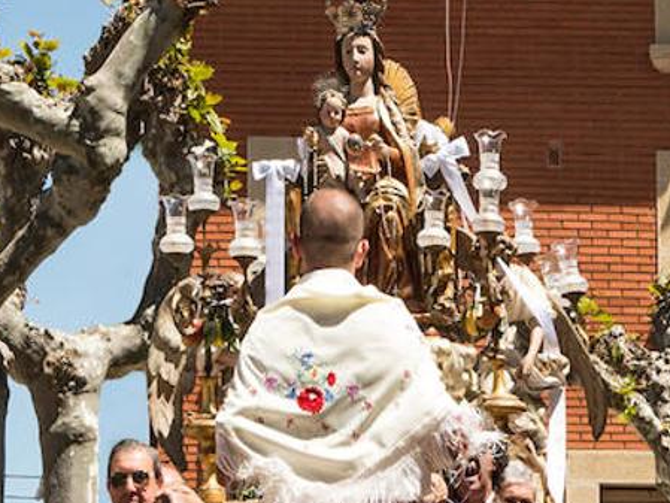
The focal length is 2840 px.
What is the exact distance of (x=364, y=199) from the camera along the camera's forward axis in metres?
14.1

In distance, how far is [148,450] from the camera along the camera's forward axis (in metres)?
8.11

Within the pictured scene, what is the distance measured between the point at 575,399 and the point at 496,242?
12.5m

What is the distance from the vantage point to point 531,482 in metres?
9.61

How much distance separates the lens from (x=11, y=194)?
17227 mm

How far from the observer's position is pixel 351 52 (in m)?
14.9

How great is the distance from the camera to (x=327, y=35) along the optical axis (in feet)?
88.6

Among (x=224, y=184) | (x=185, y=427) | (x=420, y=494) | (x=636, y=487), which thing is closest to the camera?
(x=420, y=494)

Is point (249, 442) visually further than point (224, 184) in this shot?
No

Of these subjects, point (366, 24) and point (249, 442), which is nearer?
point (249, 442)

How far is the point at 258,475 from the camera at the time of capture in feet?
26.3

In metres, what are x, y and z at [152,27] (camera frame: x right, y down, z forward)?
(-0.91, -1.11, 14.13)

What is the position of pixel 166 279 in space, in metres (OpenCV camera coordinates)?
(-1.04, 0.18, 17.59)

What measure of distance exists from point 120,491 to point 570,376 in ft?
24.3

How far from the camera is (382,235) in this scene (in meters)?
14.0

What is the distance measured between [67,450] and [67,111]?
3.59 m

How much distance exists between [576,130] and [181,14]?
527 inches

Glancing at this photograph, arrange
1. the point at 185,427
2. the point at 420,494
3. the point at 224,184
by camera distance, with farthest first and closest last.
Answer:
1. the point at 224,184
2. the point at 185,427
3. the point at 420,494

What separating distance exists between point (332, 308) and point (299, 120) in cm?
1879

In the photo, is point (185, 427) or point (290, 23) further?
point (290, 23)

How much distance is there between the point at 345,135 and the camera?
47.1 ft

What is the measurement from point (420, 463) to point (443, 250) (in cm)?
582

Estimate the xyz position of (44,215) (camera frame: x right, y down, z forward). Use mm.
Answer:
(-1529, -188, 14925)
